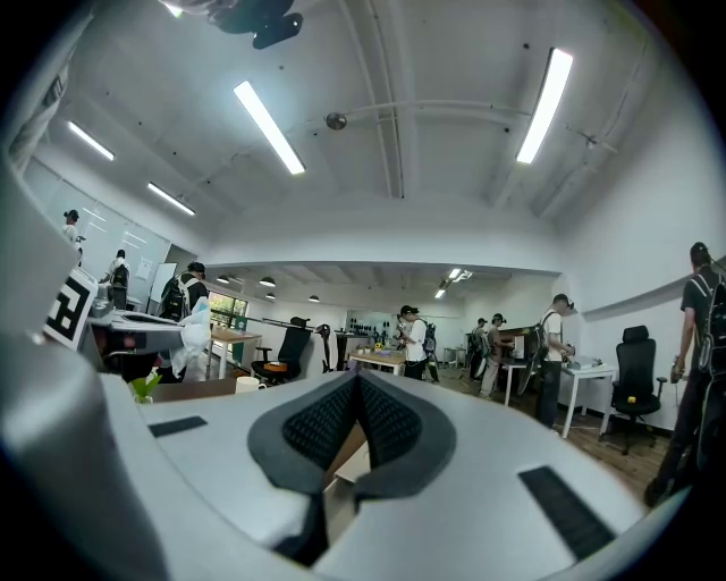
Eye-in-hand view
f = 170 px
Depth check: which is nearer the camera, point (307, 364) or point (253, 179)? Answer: point (307, 364)
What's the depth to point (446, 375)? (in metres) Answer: 4.28
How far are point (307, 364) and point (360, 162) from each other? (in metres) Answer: 3.12
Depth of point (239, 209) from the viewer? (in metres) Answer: 3.73
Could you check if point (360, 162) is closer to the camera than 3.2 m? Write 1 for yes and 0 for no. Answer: 1
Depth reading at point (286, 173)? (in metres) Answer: 2.63
